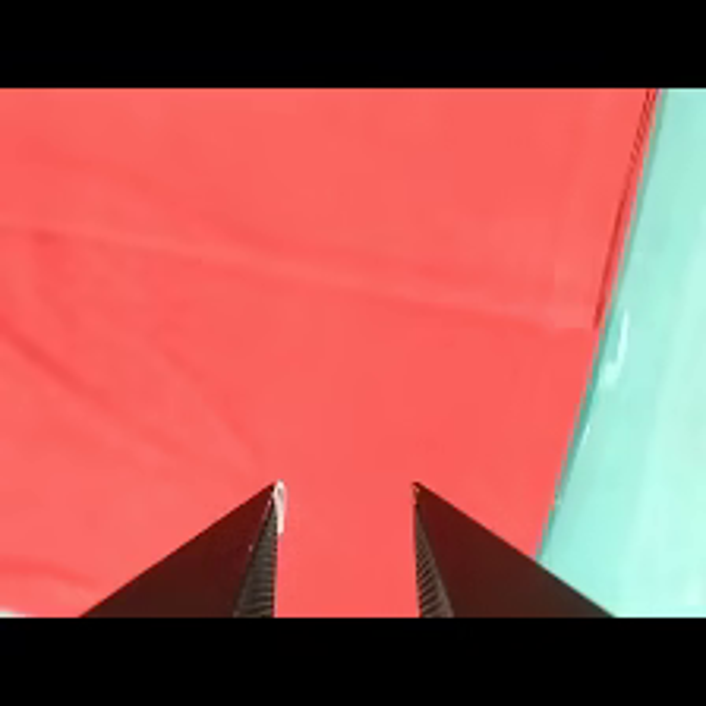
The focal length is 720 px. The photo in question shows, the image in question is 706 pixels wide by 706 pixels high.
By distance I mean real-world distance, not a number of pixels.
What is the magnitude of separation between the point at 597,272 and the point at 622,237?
0.017 m

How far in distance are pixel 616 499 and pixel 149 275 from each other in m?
0.244

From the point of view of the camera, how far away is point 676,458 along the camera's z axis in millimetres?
315

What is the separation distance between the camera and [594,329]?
311 millimetres

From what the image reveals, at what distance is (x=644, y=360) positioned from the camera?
30.9cm

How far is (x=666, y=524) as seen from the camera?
32.3cm

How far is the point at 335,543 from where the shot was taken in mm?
367

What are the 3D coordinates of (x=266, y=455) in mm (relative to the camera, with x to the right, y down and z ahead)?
(-20, 32, 365)

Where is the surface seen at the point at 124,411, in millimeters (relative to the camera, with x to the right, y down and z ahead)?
(-96, 10, 380)

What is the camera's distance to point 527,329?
318mm

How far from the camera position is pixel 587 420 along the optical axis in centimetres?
32.0

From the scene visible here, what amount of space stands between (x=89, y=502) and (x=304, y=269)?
17.9 cm

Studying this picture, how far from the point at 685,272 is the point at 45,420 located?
1.048 ft

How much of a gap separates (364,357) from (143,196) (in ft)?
0.433

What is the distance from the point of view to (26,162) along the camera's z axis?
0.359 meters

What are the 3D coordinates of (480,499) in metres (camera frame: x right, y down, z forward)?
(0.082, 0.051, 0.341)

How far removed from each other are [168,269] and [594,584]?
0.252 m

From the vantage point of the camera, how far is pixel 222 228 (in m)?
0.343
